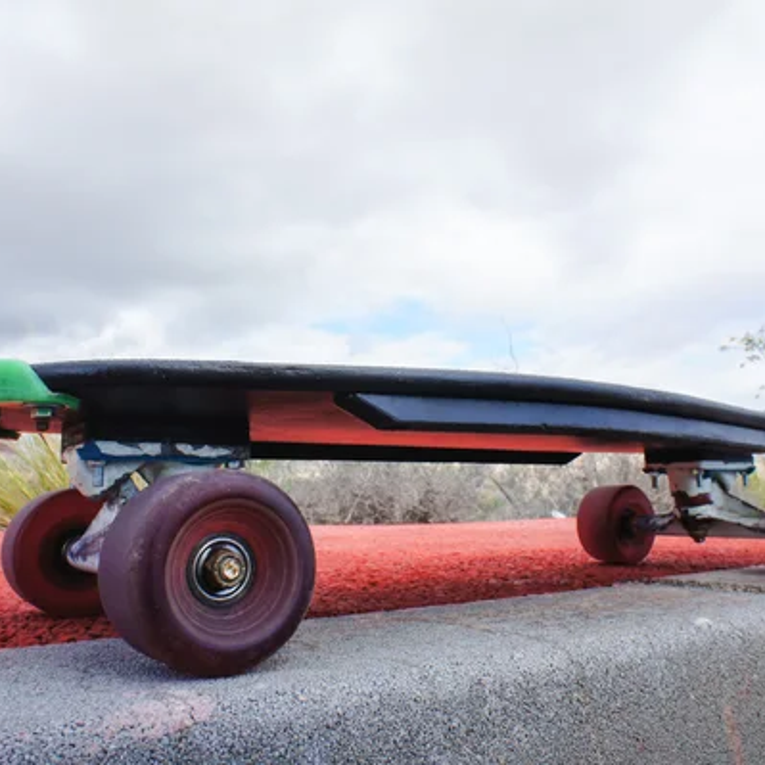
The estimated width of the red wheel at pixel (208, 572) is 6.7 cm.
